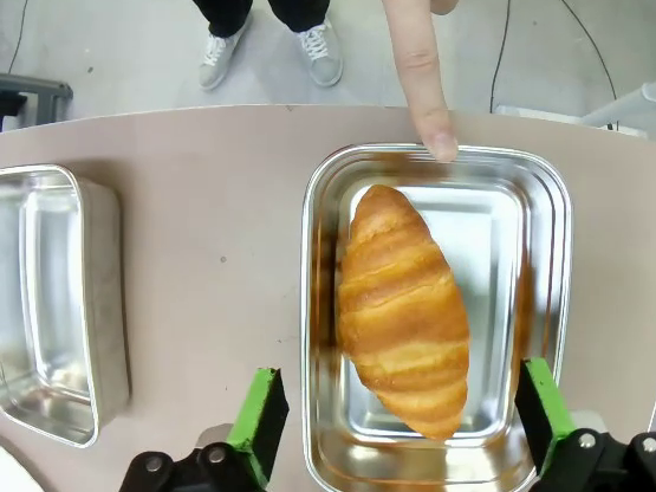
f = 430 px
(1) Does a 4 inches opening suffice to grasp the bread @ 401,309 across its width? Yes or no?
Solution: yes
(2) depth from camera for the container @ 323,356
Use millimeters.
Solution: around 221 millimeters
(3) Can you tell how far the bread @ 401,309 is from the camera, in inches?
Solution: around 8.1 inches
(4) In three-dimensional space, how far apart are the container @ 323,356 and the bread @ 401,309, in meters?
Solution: around 0.052 meters
